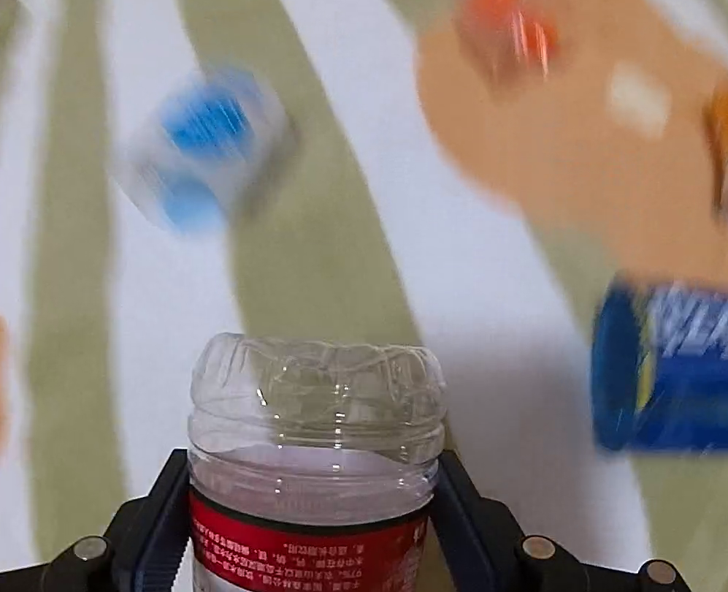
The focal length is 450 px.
Pixel (60,222) has a depth from the camera of 22.0 centimetres.
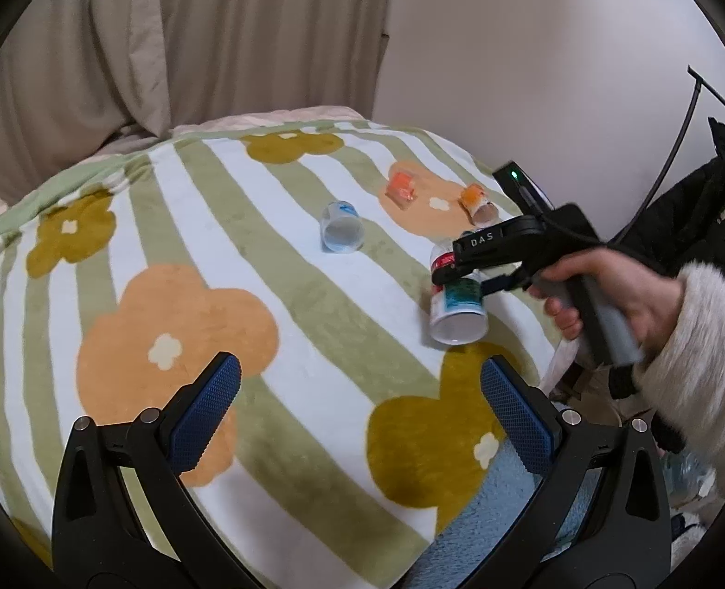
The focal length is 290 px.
Pixel (146,113) has a depth from the camera of 45.3 centimetres.
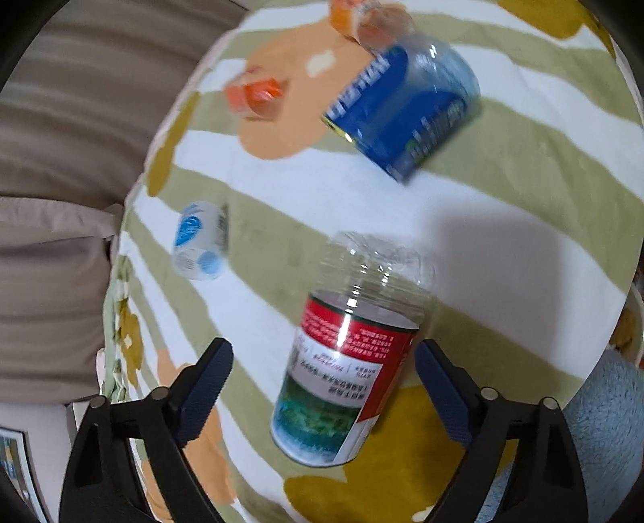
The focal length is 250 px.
Pixel (323,420) has a depth from the camera of 10.5 centimetres.
